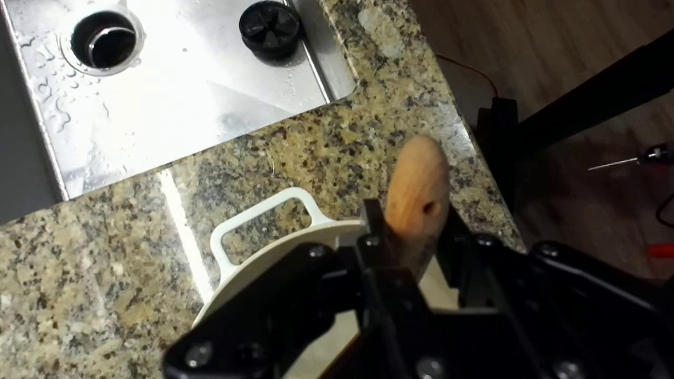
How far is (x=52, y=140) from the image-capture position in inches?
20.64

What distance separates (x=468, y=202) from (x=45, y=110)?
565 mm

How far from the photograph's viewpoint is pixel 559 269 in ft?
0.369

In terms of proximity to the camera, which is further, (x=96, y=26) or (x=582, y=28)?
(x=582, y=28)

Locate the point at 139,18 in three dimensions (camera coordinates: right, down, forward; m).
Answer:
(-0.293, -0.253, 0.567)

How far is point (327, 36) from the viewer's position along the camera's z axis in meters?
0.447

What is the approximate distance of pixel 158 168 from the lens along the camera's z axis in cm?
37.7

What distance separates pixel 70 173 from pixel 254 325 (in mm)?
554

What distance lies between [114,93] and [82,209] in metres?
0.250

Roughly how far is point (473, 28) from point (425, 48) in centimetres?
112.1

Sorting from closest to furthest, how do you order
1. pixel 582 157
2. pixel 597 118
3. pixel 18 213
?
pixel 18 213, pixel 597 118, pixel 582 157

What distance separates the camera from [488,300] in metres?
0.101

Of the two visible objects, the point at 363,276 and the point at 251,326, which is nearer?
the point at 251,326

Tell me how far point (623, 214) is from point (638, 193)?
0.315ft

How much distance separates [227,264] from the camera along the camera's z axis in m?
0.361

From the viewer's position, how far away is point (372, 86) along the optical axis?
0.401 meters

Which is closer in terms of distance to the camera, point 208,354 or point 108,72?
point 208,354

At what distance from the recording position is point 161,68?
1.832ft

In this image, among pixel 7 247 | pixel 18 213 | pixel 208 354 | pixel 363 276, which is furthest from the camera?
pixel 18 213

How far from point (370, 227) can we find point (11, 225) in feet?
1.265

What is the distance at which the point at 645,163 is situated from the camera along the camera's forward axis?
508mm

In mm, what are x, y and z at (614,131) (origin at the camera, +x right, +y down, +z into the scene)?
(957, -203, 1343)

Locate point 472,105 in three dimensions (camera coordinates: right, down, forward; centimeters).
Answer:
(45.9, -29.5, 133.5)
